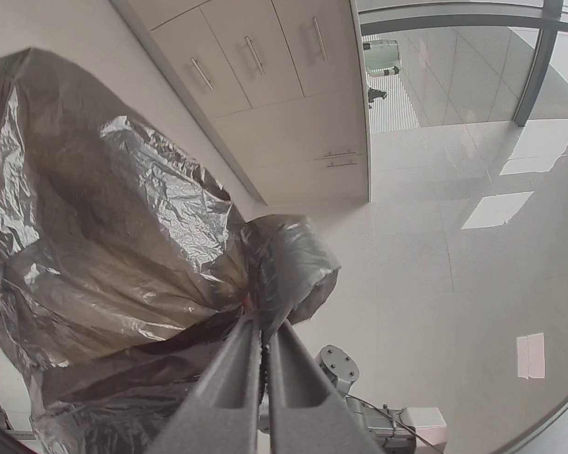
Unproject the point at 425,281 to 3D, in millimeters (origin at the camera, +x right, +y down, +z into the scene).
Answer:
(730, 293, 1155)

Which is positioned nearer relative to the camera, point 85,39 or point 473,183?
point 85,39

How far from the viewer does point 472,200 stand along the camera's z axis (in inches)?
48.64

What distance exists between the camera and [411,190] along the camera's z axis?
1.394m

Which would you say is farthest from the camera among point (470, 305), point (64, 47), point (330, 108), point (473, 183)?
point (473, 183)

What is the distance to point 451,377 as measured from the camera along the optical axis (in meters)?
0.918

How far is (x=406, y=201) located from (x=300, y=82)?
38.53 inches

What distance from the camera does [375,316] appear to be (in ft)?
3.819

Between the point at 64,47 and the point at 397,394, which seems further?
the point at 397,394

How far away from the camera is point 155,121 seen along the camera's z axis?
2.630 ft

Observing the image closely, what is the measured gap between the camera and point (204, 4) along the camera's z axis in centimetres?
51.3

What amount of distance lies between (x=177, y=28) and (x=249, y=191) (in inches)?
44.07

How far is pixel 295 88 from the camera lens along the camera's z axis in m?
0.798

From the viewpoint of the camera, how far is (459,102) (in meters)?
1.296

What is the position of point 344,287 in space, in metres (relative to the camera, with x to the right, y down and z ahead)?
(0.324, 0.327, 1.276)

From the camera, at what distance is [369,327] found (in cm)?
115.1

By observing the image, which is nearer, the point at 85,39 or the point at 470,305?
the point at 85,39

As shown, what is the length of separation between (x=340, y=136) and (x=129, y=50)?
36.97 inches

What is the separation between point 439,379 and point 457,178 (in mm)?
1136

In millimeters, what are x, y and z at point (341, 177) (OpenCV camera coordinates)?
(315, -267, 1277)

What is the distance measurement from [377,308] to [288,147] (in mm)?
920

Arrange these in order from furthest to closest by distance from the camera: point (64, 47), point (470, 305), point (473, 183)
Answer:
1. point (473, 183)
2. point (470, 305)
3. point (64, 47)

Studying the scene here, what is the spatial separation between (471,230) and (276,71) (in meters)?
1.299
